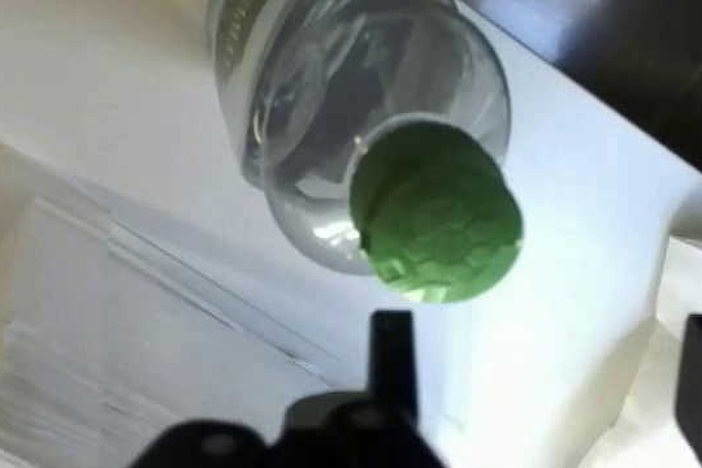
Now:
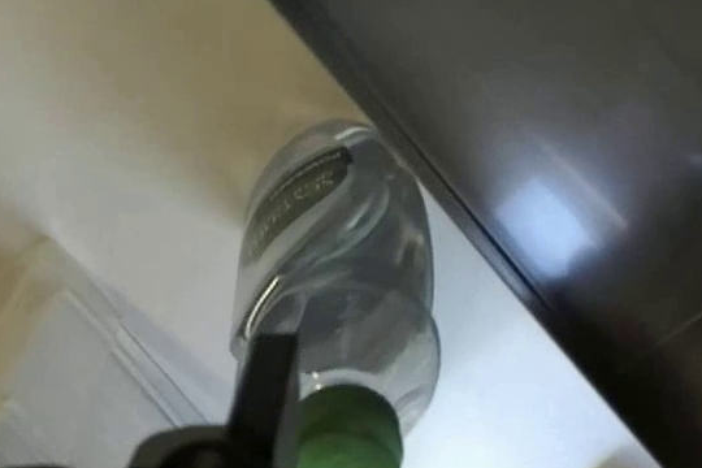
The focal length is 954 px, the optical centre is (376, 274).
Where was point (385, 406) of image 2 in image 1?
[465, 138]
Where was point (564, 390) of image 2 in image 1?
[615, 146]
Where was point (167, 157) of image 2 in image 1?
[97, 8]
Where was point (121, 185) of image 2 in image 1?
[56, 57]
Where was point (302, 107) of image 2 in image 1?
out of view
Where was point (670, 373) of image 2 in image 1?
out of view
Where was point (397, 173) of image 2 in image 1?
out of view
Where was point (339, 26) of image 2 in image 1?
out of view
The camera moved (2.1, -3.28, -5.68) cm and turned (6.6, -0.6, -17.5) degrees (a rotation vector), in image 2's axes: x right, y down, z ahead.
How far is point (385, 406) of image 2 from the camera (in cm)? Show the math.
Same point in image 1: (465, 138)
Lens distortion: small
With the camera's turn undone = (465, 138) rotated by (-6.6, 0.6, 17.5) degrees = (494, 281)
Parallax in y = 281 - 406 = -125 px
Pixels from centre = 281 - 274 = 7 px
Depth = (focal length · move down - pixels from centre · move ahead) / parallax = (954 · (-3.28) - 7 · (-5.68)) / (-125) = (-3129.12 - (-39.76)) / (-125) = -3089.36 / (-125) = 24.7 cm
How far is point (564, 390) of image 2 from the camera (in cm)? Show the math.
Same point in image 1: (615, 146)
Lens distortion: small
With the camera's turn undone = (615, 146) rotated by (-6.6, 0.6, 17.5) degrees = (635, 334)
Parallax in x = 635 - 564 = 71 px
Pixels from centre = 635 - 376 = 259 px
Depth = (focal length · move right - pixels from centre · move ahead) / parallax = (954 · 2.1 - 259 · (-5.68)) / 71 = (2003.4 - (-1471.12)) / 71 = 3474.52 / 71 = 48.9 cm
